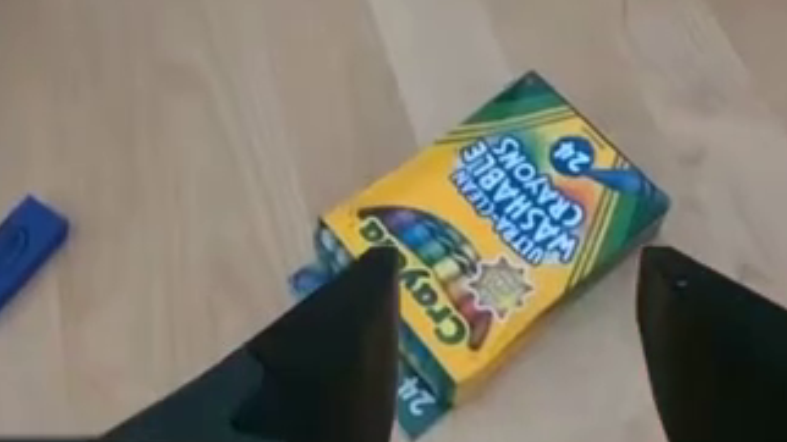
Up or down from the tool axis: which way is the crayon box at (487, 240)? down
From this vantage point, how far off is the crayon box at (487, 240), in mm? 267
